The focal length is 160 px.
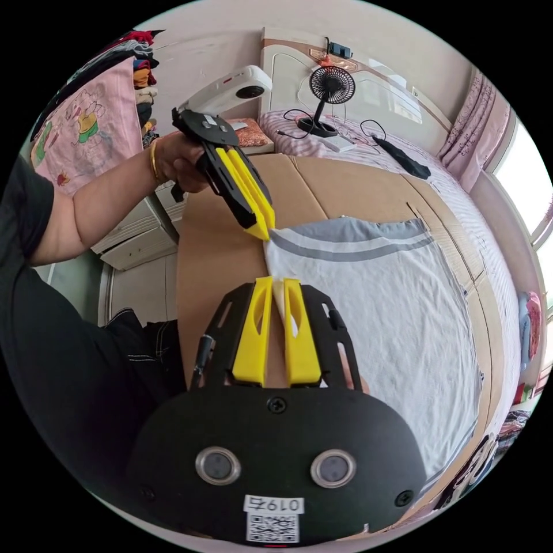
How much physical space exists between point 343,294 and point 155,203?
1.070 m

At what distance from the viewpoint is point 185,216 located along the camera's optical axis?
324 mm

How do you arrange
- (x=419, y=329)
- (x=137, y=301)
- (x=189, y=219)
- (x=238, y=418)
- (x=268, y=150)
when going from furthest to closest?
(x=137, y=301) → (x=268, y=150) → (x=189, y=219) → (x=419, y=329) → (x=238, y=418)

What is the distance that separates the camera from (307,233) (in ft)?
0.954

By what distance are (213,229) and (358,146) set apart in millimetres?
934

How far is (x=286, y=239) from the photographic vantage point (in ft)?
0.938

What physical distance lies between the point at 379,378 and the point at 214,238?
391mm

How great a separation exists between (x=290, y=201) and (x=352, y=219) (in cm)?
14.9

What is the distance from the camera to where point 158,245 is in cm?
102.2

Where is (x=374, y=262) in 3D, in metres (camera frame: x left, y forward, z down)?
(-0.194, 0.288, -0.036)

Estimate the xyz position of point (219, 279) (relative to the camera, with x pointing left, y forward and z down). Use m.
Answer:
(0.100, 0.267, -0.002)

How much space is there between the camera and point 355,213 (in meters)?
0.360

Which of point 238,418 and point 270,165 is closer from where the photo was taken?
point 238,418

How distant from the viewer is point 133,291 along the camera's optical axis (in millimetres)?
1024

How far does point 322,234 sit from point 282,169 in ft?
0.941

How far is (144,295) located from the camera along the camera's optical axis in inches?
40.25

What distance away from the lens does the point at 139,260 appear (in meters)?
1.073

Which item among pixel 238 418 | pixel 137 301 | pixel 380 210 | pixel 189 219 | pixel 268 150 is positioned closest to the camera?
pixel 238 418

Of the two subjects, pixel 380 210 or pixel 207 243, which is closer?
pixel 207 243

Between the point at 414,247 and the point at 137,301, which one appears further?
the point at 137,301

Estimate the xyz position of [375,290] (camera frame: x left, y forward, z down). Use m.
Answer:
(-0.182, 0.267, 0.018)

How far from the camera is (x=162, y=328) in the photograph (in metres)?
0.322

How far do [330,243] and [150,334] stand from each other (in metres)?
0.448
